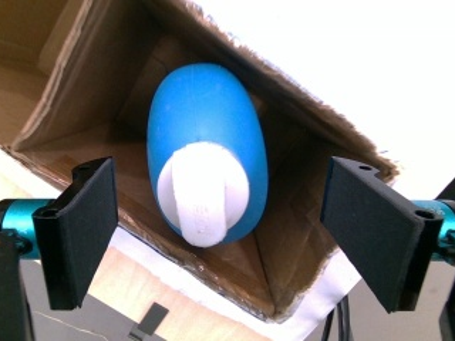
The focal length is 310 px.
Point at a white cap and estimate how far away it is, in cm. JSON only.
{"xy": [202, 188], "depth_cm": 9.8}
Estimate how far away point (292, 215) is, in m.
0.207
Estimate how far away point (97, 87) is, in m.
0.194
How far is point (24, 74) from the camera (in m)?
0.256
